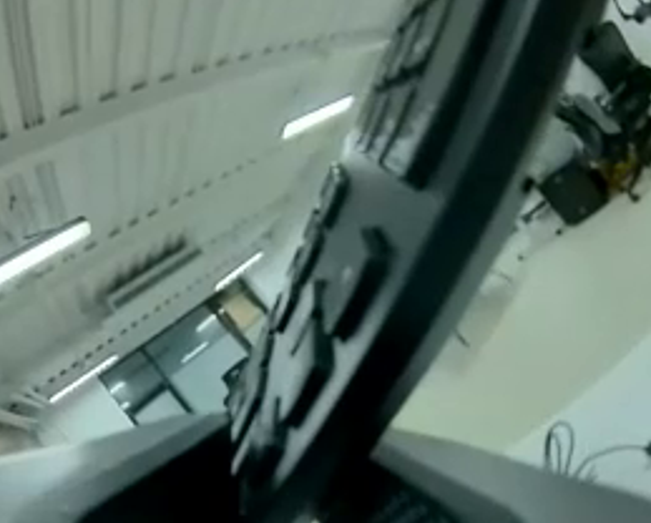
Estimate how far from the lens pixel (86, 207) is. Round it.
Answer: It's 2.7 m away.
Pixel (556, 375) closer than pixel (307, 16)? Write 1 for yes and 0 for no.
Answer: 1
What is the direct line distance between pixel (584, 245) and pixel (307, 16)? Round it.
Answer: Roughly 2.9 m in a straight line.
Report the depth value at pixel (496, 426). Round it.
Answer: I'd estimate 1.8 m.
